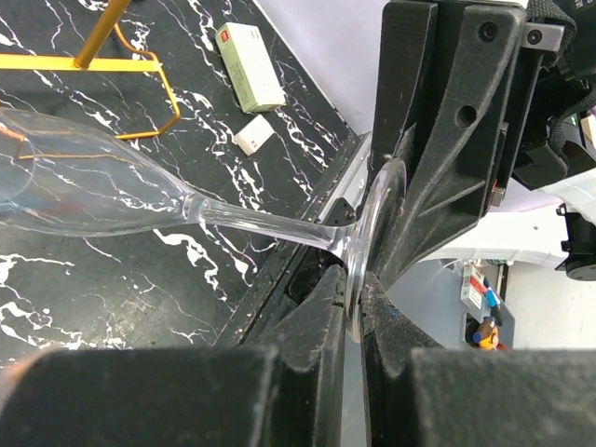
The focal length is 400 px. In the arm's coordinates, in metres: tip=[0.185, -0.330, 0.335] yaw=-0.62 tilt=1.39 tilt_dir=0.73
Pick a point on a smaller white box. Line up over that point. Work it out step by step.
Smaller white box: at (254, 134)
Spot straight below the gripper: (69, 343)
Error right in the image ≈ 0.138 m
Error up in the image ≈ 0.283 m
Image right, in the arm's axes = (cos(yaw), sin(yaw)) = (cos(-0.62), sin(-0.62)) = (0.814, -0.581)
Image up, in the arm's axes = (-sin(yaw), cos(yaw)) = (0.581, 0.814)
Move = error right * image right + error up * image up = 0.138 * (0.814, -0.581) + 0.283 * (0.581, 0.814) = (0.277, 0.150) m
New position = tip + move = (0.185, -0.330) + (0.277, 0.150) = (0.462, -0.180) m
Length of the move = sqrt(0.277^2 + 0.150^2) = 0.315 m
Lined up before moving (within 0.02 m)? 0.315 >= 0.02, so no
